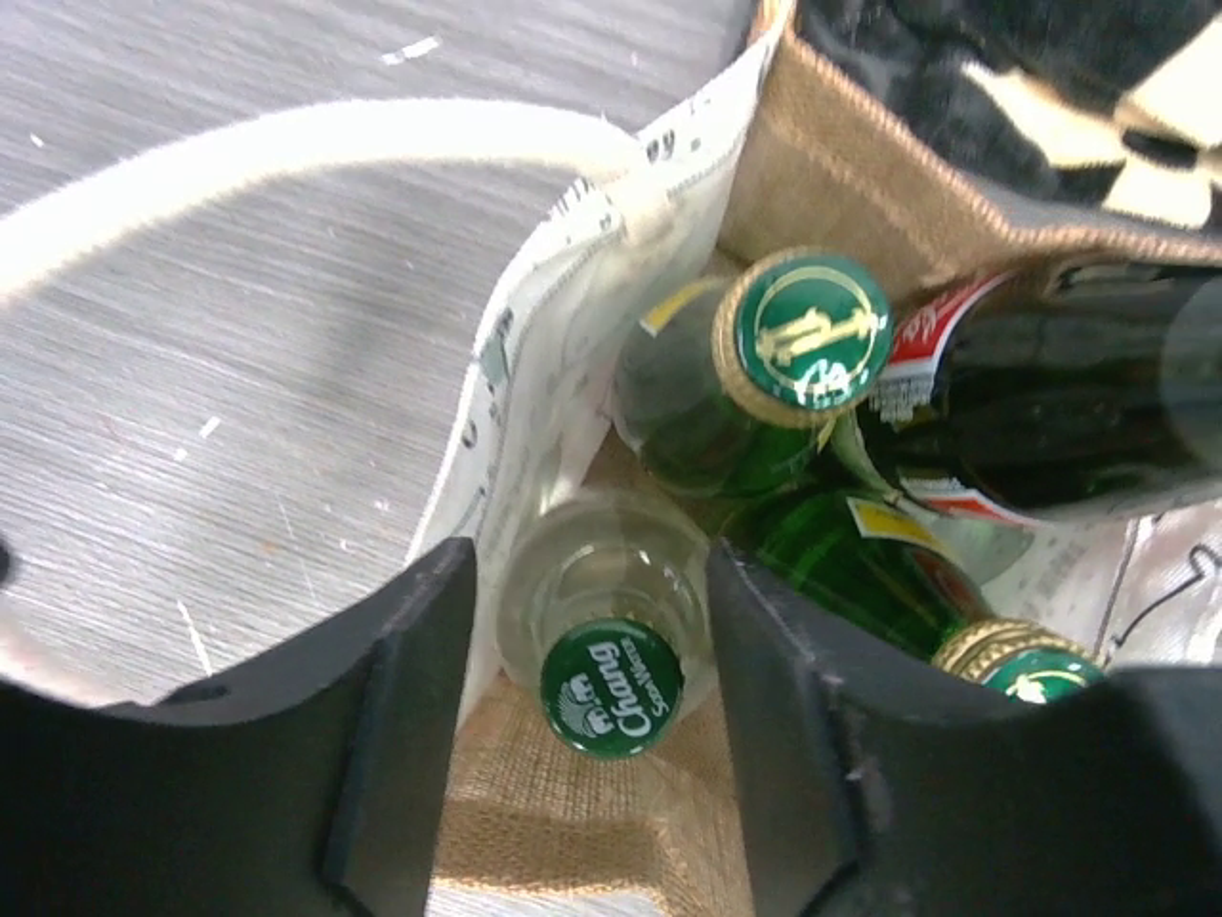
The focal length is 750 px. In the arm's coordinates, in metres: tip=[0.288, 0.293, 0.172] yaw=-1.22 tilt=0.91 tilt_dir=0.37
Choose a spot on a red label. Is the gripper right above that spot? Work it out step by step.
Red label: pixel (923, 352)
Where the gripper would land: (594, 548)
Error right in the picture ≈ 0.073 m
Error up in the picture ≈ 0.043 m
Picture right, in the arm's axes = (cos(yaw), sin(yaw)) = (cos(-1.22), sin(-1.22)) = (0.344, -0.939)
Picture up, in the arm's axes = (-sin(yaw), cos(yaw)) = (0.939, 0.344)
Move = error right · picture right + error up · picture up = 0.073 · (0.344, -0.939) + 0.043 · (0.939, 0.344) = (0.065, -0.054) m
Goal = tip + move = (0.288, 0.293) + (0.065, -0.054) = (0.353, 0.239) m
Length of the move = √(0.065² + (-0.054)²) = 0.085 m
Lined up (within 0.02 m)? 0.085 ≥ 0.02, so no
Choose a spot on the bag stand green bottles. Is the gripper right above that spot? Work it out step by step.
Bag stand green bottles: pixel (802, 329)
Where the gripper would land: (594, 548)
Error right in the picture ≈ 0.034 m
Error up in the picture ≈ 0.038 m
Picture right, in the arm's axes = (cos(yaw), sin(yaw)) = (cos(-1.22), sin(-1.22)) = (0.344, -0.939)
Picture up, in the arm's axes = (-sin(yaw), cos(yaw)) = (0.939, 0.344)
Move = error right · picture right + error up · picture up = 0.034 · (0.344, -0.939) + 0.038 · (0.939, 0.344) = (0.047, -0.019) m
Goal = tip + move = (0.288, 0.293) + (0.047, -0.019) = (0.335, 0.274) m
Length of the move = √(0.047² + (-0.019)²) = 0.051 m
Lined up (within 0.02 m)? 0.051 ≥ 0.02, so no
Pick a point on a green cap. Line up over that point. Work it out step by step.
Green cap: pixel (611, 688)
Where the gripper would land: (594, 548)
Error right in the picture ≈ 0.004 m
Error up in the picture ≈ -0.023 m
Picture right, in the arm's axes = (cos(yaw), sin(yaw)) = (cos(-1.22), sin(-1.22)) = (0.344, -0.939)
Picture up, in the arm's axes = (-sin(yaw), cos(yaw)) = (0.939, 0.344)
Move = error right · picture right + error up · picture up = 0.004 · (0.344, -0.939) + (-0.023) · (0.939, 0.344) = (-0.020, -0.012) m
Goal = tip + move = (0.288, 0.293) + (-0.020, -0.012) = (0.268, 0.281) m
Length of the move = √((-0.020)² + (-0.012)²) = 0.023 m
Lined up to begin with (within 0.02 m)? 0.023 ≥ 0.02, so no
